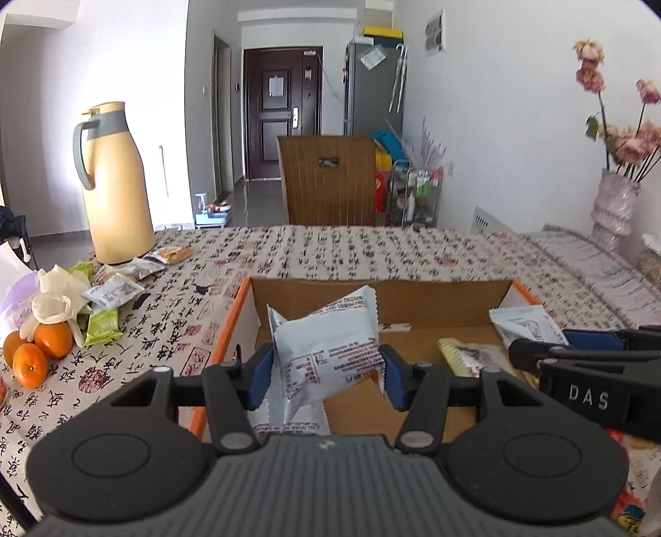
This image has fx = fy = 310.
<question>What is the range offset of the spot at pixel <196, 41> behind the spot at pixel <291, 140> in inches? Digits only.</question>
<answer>38.8</answer>
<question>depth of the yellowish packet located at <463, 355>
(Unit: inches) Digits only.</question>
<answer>11.2</answer>
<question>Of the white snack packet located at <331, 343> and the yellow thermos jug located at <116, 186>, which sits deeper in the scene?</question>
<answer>yellow thermos jug</answer>
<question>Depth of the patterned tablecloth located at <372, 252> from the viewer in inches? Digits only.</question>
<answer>22.1</answer>
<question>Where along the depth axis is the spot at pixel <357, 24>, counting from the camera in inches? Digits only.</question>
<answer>126.3</answer>
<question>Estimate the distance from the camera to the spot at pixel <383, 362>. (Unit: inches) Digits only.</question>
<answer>5.1</answer>
